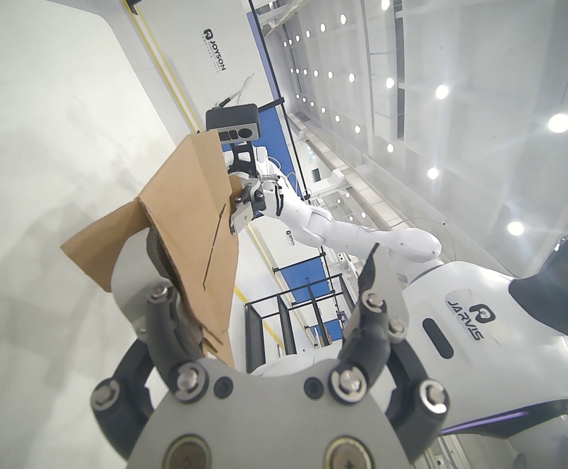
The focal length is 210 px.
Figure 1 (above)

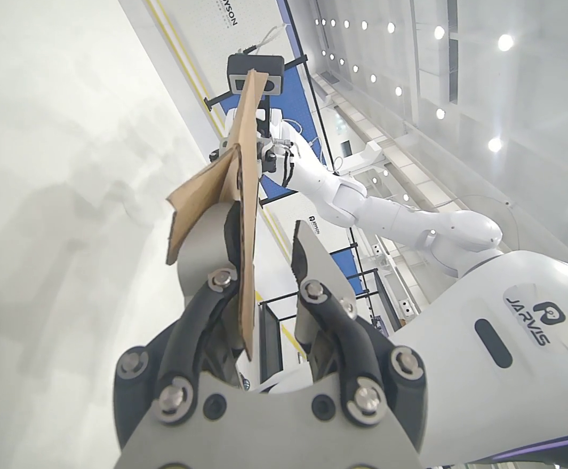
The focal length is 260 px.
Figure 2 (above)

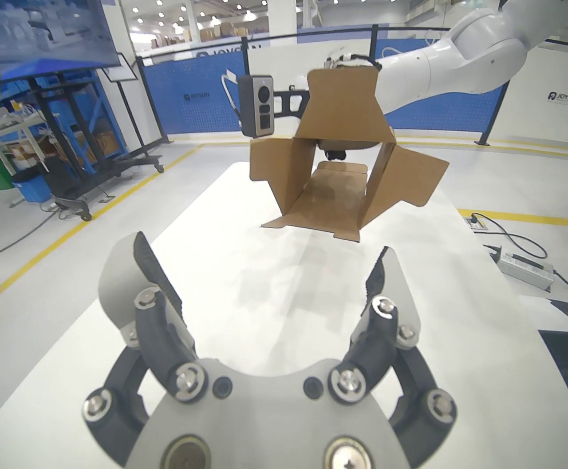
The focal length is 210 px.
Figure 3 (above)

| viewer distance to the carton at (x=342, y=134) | 15.1 cm |
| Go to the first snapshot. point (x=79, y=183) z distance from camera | 23.8 cm |
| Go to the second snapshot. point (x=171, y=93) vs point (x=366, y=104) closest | Point (x=171, y=93) |
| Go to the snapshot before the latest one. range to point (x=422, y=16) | 407.8 cm |
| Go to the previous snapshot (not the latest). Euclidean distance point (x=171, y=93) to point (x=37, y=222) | 222.1 cm |
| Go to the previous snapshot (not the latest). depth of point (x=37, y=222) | 19.4 cm |
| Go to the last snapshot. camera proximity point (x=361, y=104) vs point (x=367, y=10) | Point (x=361, y=104) |
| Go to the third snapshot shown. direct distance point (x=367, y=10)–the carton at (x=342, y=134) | 520.8 cm |
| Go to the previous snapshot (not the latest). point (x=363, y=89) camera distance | 612.6 cm |
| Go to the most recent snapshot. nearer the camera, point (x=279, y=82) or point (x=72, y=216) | Point (x=72, y=216) |
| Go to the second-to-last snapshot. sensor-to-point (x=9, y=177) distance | 17.9 cm |
